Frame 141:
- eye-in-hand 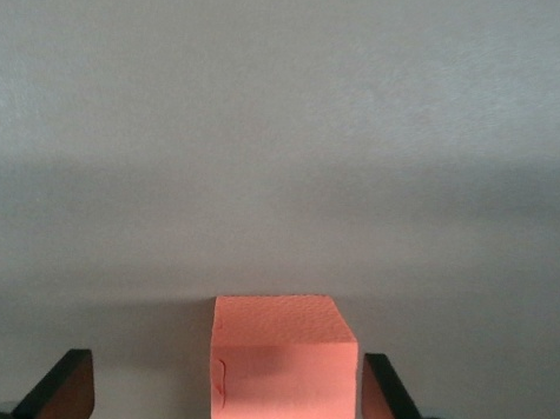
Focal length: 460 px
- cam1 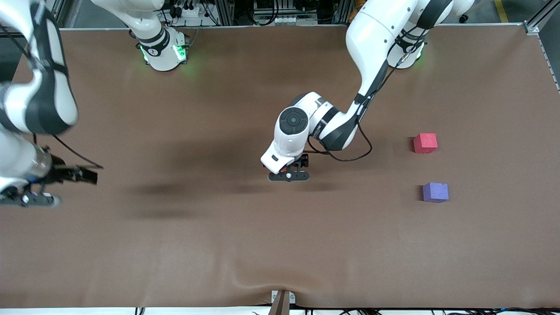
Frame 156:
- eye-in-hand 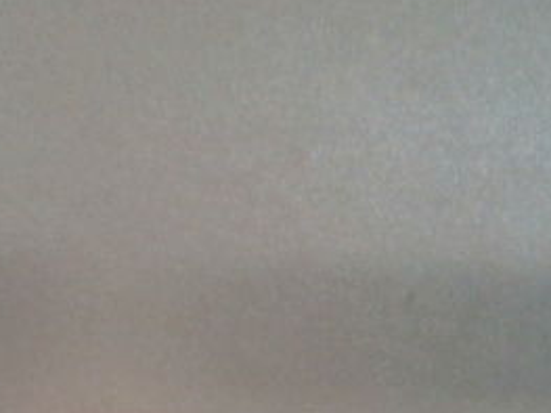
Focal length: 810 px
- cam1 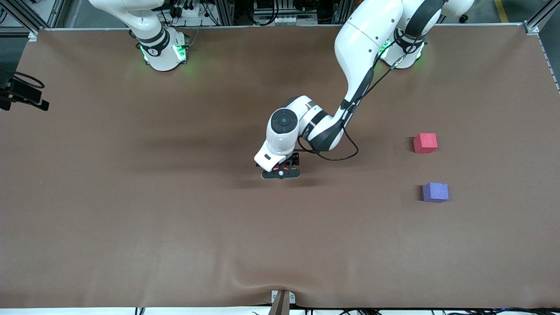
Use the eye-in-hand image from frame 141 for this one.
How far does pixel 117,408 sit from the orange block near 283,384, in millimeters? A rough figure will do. 108 mm
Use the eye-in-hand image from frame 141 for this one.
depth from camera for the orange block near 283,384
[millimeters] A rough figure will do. 179 mm
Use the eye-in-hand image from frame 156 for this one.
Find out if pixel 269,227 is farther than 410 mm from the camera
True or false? false
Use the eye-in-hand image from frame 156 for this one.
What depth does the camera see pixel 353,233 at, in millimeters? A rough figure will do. 187 mm
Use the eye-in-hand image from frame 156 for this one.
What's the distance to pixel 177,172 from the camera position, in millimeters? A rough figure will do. 180 mm
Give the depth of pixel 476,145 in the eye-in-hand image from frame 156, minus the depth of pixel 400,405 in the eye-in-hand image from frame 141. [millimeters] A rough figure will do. 74 mm
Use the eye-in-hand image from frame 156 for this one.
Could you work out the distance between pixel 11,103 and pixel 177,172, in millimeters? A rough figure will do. 38 mm
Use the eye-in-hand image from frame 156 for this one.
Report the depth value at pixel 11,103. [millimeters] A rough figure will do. 173 mm
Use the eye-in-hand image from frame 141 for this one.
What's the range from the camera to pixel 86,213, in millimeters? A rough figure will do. 218 mm
